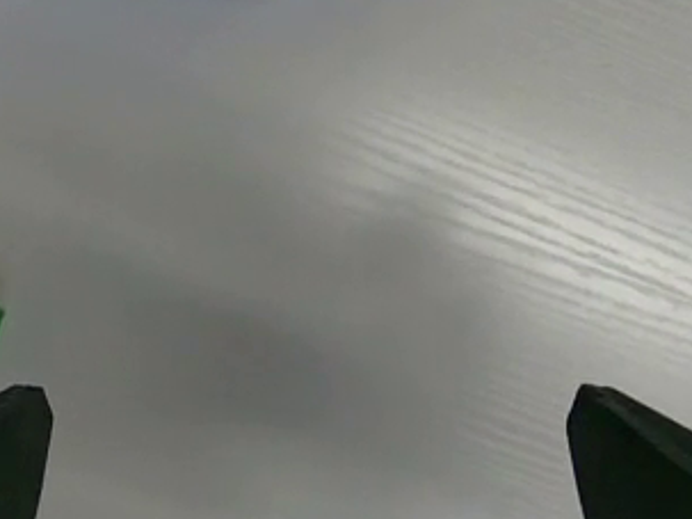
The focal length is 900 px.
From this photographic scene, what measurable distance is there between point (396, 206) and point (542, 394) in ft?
0.273

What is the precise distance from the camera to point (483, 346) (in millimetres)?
317

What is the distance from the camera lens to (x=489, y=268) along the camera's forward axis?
315mm

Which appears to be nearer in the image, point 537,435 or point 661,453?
point 661,453

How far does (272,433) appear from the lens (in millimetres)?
324

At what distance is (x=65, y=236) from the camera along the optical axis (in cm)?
32.5

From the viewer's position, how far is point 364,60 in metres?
0.315

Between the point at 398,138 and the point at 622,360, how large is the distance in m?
0.110

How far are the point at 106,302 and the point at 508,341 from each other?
5.71 inches

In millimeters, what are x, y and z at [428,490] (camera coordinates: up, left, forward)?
(-83, -29, 321)

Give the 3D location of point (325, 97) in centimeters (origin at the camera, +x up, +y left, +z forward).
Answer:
(5.7, 0.7, 31.6)

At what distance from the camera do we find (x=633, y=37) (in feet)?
1.012

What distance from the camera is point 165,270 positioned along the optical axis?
0.323 meters

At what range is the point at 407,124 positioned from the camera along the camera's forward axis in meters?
0.315

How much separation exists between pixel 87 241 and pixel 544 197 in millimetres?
163

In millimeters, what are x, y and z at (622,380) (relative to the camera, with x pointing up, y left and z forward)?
(-42, -96, 314)

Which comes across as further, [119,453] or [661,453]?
[119,453]

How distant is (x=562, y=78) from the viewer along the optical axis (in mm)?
311

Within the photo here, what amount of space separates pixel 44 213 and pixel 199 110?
0.069m
